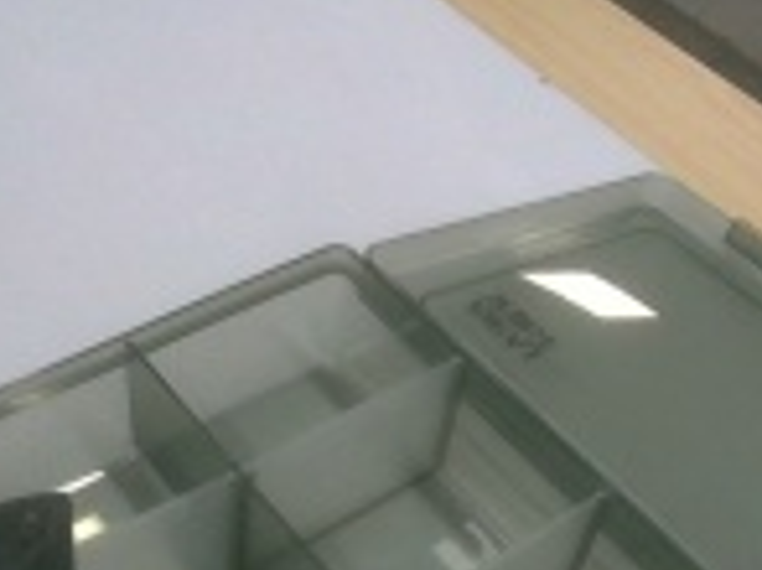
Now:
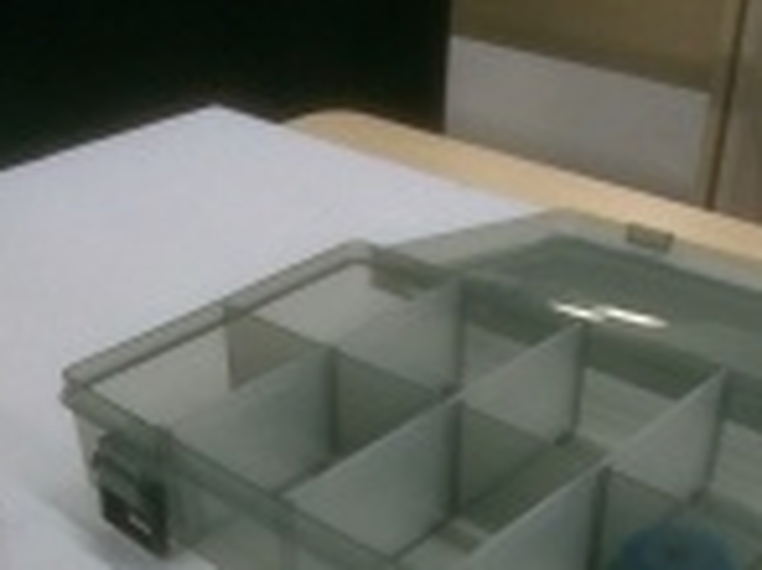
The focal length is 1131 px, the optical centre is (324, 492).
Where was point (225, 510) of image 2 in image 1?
out of view
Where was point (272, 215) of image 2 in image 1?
[283, 80]
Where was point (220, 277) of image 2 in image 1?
[186, 185]
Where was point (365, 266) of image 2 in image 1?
[346, 278]
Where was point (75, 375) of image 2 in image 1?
out of view
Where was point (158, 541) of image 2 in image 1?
out of view
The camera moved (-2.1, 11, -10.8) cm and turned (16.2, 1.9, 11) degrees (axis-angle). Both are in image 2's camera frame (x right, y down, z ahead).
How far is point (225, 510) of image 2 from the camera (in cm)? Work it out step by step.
Same point in image 1: out of view, so can't triangulate
Depth by eye ≈ 29.6 cm
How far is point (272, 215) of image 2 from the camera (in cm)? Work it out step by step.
Same point in image 1: (283, 80)
Lens distortion: small
Corrected for the turn = (283, 80) rotated by (-16.2, -1.9, -11) degrees = (205, 432)
Parallax in y = 432 − 215 = 217 px
Pixels from centre = 432 − 492 = -60 px
Depth = (focal length × move down − pixels from centre × move ahead) ÷ parallax = (1131 × 11 − (-60) × (-10.8)) ÷ 217 = (12441 − 648) ÷ 217 = 11793 ÷ 217 = 54.3 cm
